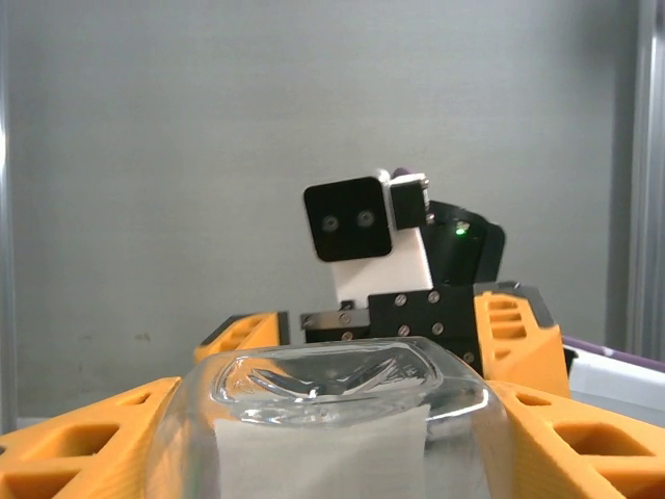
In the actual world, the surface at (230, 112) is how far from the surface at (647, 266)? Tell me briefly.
That's roughly 716 mm.
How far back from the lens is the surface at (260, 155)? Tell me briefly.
Close to 692 mm.
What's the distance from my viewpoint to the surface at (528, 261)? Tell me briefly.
680 mm, roughly.
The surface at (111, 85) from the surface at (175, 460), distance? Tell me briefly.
About 784 mm apart.
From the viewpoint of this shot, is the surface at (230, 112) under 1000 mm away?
Yes
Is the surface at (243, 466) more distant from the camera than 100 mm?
No
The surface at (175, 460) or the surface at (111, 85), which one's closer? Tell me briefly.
The surface at (175, 460) is closer to the camera.
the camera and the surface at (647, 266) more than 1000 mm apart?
No
